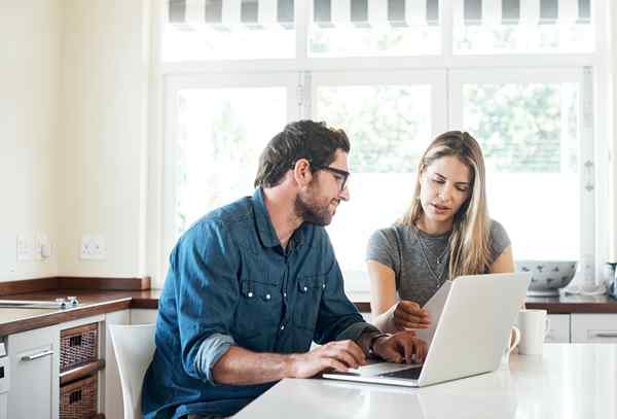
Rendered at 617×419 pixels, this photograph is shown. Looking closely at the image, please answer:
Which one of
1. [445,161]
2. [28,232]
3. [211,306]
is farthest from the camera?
[28,232]

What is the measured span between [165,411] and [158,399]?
3cm

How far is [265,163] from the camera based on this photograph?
80.1 inches

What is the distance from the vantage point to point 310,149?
2.00 meters

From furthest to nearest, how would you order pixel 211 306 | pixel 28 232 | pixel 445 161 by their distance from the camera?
1. pixel 28 232
2. pixel 445 161
3. pixel 211 306

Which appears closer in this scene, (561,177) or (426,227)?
(426,227)

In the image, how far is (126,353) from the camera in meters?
1.88

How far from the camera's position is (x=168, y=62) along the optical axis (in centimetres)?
392

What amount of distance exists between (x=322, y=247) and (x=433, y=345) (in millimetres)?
675

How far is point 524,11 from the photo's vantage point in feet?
12.3

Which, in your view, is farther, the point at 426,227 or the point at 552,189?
the point at 552,189

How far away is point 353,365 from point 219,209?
1.87 feet

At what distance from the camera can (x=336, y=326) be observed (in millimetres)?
2074

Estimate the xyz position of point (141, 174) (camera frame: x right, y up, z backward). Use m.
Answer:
(-0.79, 0.17, -3.80)

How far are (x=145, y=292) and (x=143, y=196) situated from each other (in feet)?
1.59

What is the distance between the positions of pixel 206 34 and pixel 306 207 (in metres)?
2.19

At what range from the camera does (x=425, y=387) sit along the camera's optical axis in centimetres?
151

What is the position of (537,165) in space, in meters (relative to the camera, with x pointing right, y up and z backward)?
(1.06, 0.20, -3.69)

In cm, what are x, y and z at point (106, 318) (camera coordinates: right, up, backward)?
(-79, -43, -312)

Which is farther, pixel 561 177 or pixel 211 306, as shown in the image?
pixel 561 177

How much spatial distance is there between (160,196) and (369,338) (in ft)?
7.25

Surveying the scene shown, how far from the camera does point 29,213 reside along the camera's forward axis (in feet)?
11.6

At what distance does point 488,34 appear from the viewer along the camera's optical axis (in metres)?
3.78
